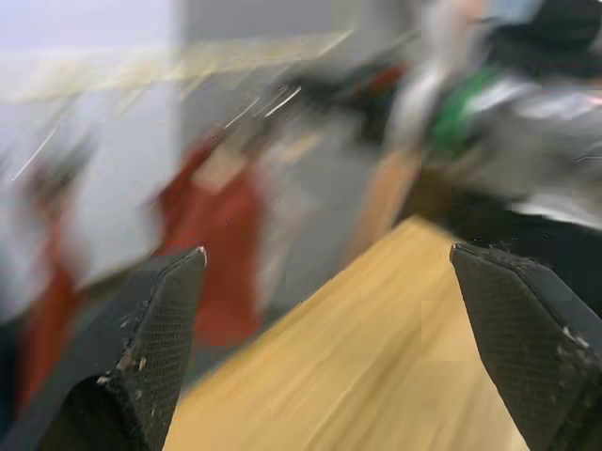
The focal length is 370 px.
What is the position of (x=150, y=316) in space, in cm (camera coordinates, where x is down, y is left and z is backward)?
(1.7, 2.7, -6.7)

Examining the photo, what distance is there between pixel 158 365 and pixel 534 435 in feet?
0.24

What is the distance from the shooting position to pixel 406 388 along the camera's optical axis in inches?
13.71

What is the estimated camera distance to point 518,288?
7.4cm

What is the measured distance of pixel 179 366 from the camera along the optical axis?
8.2 centimetres

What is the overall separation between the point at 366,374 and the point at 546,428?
30.7cm

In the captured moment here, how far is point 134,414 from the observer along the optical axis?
6.0 cm

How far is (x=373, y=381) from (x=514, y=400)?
0.30 metres

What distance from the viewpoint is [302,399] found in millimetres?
318

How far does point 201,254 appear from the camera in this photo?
0.338ft

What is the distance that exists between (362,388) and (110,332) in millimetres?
322

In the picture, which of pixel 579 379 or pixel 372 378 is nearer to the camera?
pixel 579 379

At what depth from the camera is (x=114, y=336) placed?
0.06 meters

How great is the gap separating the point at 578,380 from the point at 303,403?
0.29m

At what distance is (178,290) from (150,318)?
1.6cm

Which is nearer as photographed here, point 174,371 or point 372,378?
point 174,371

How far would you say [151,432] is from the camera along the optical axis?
2.58 inches

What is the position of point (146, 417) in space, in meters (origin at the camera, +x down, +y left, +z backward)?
(0.034, 0.026, -0.063)

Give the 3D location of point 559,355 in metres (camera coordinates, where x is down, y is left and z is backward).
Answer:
(0.023, -0.045, -0.062)

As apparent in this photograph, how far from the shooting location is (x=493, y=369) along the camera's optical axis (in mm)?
86
